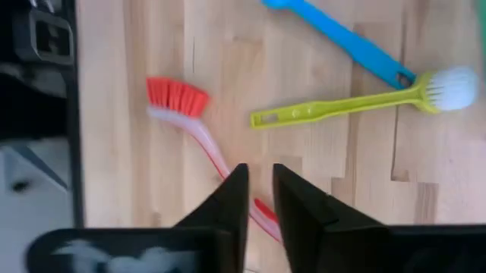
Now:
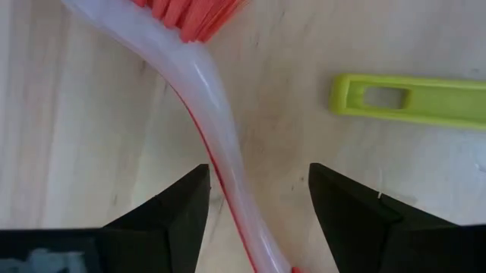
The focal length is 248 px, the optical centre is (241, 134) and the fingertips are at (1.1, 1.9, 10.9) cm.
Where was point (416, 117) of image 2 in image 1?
[283, 123]
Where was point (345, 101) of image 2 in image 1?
[253, 124]
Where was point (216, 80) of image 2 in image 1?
[208, 128]
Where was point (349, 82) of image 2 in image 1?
[253, 116]
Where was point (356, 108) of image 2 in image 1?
[259, 125]
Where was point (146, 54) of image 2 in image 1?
[181, 126]
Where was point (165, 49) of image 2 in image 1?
[186, 123]
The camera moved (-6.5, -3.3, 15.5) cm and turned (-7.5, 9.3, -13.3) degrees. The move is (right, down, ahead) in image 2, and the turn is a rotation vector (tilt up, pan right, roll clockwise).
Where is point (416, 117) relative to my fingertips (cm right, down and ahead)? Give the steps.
Same point in image 1: (283, 123)
Lens distortion: small
With the camera's turn undone = (283, 123) rotated by (7.5, -9.3, 13.3) degrees = (248, 96)
Parallax in x = 248 - 416 = -168 px
Pixels from centre = 248 - 241 = 7 px
Depth = (focal length × move right - pixels from centre × move ahead) / parallax = (248 × (-6.5) - 7 × 15.5) / (-168) = (-1612 - 108.5) / (-168) = -1720.5 / (-168) = 10.2 cm
Right of the camera = (x - centre x) × depth / focal length = (416 - 241) × 10.2 / 248 = 7.2 cm
Down from the camera = (y - centre y) × depth / focal length = (117 - 134) × 10.2 / 248 = -0.7 cm
Offset = (right, down, depth) - fingertips = (7.2, -0.7, 10.2) - (1.1, 1.9, 10.9) = (6.1, -2.6, -0.7) cm
Would the fingertips close on that exact spot? no
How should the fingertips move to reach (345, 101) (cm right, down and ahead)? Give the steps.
Same point in image 1: (253, 124)
Lens distortion: small
With the camera's turn undone = (253, 124) rotated by (7.5, -9.3, 13.3) degrees = (219, 90)
Parallax in x = 219 - 345 = -126 px
Pixels from centre = 219 - 241 = -22 px
Depth = (focal length × move right - pixels from centre × move ahead) / parallax = (248 × (-6.5) - (-22) × 15.5) / (-126) = (-1612 - (-341)) / (-126) = -1271 / (-126) = 10.1 cm
Right of the camera = (x - centre x) × depth / focal length = (345 - 241) × 10.1 / 248 = 4.2 cm
Down from the camera = (y - centre y) × depth / focal length = (101 - 134) × 10.1 / 248 = -1.3 cm
Offset = (right, down, depth) - fingertips = (4.2, -1.3, 10.1) - (1.1, 1.9, 10.9) = (3.1, -3.2, -0.8) cm
Would the fingertips close on that exact spot? no
